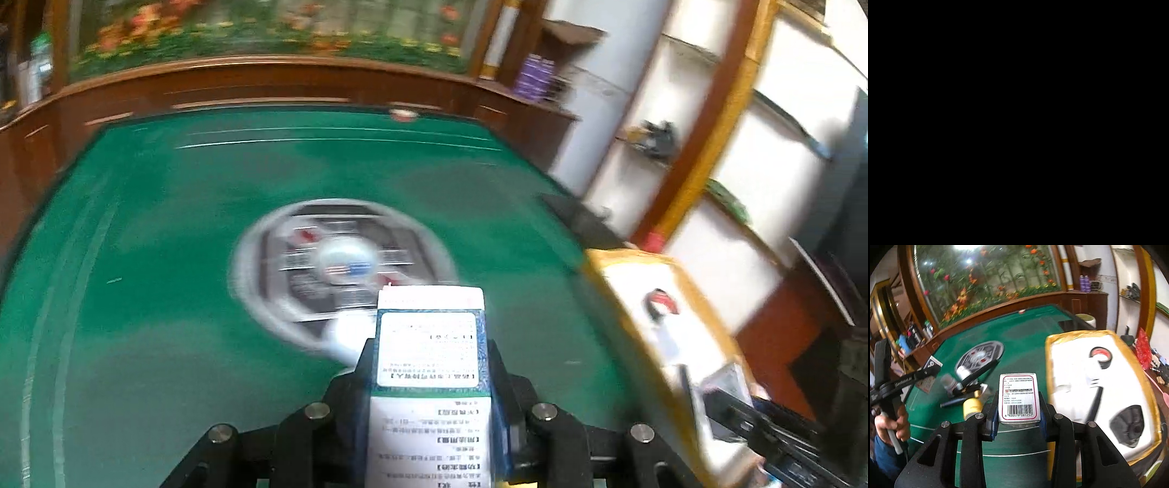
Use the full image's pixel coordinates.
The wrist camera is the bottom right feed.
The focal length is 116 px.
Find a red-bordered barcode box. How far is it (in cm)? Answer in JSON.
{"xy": [1019, 397], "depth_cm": 9.7}
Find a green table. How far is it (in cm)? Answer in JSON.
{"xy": [1019, 334], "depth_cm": 41.7}
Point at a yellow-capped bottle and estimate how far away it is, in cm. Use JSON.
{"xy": [972, 407], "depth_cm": 18.4}
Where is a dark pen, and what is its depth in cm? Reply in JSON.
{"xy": [954, 402], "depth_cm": 22.1}
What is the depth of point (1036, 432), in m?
0.161
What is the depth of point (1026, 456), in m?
0.136
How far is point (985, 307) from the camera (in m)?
1.229
